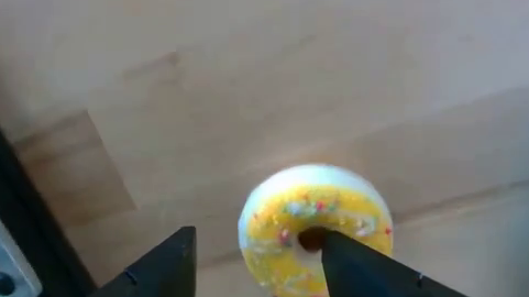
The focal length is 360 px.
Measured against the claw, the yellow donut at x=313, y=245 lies right.
